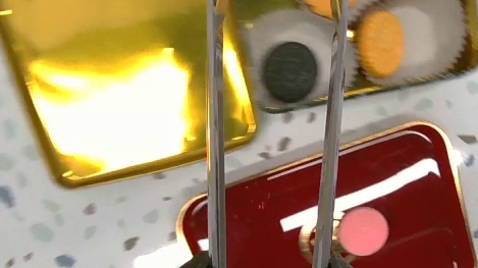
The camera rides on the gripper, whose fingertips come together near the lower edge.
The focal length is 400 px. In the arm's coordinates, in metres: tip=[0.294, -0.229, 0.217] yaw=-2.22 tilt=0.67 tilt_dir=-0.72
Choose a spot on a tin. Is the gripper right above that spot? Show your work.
Tin: pixel (466, 17)
Going straight down, the gripper lands at: (265, 182)
Offset right in the image ≈ 0.152 m
Offset up in the image ≈ 0.132 m
Image right, in the arm's axes = (cos(yaw), sin(yaw)) = (cos(-2.22), sin(-2.22)) = (-0.605, -0.797)
Image up, in the arm's axes = (-sin(yaw), cos(yaw)) = (0.797, -0.605)
Move = offset right × image right + offset up × image up = 0.152 × (-0.605, -0.797) + 0.132 × (0.797, -0.605) = (0.013, -0.201) m
New position = tip + move = (0.294, -0.229) + (0.013, -0.201) = (0.307, -0.430) m
Length of the move = √(0.013² + (-0.201)²) = 0.201 m
Lined up (within 0.02 m)? 0.201 ≥ 0.02, so no
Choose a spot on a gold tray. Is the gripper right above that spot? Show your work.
Gold tray: pixel (112, 89)
Going straight down, the gripper lands at: (265, 182)
Offset right in the image ≈ -0.124 m
Offset up in the image ≈ 0.078 m
Image right, in the arm's axes = (cos(yaw), sin(yaw)) = (cos(-2.22), sin(-2.22)) = (-0.605, -0.797)
Image up, in the arm's axes = (-sin(yaw), cos(yaw)) = (0.797, -0.605)
Move = offset right × image right + offset up × image up = -0.124 × (-0.605, -0.797) + 0.078 × (0.797, -0.605) = (0.137, 0.052) m
New position = tip + move = (0.294, -0.229) + (0.137, 0.052) = (0.431, -0.177) m
Length of the move = √(0.137² + 0.052²) = 0.147 m
Lined up (within 0.02 m)? 0.147 ≥ 0.02, so no
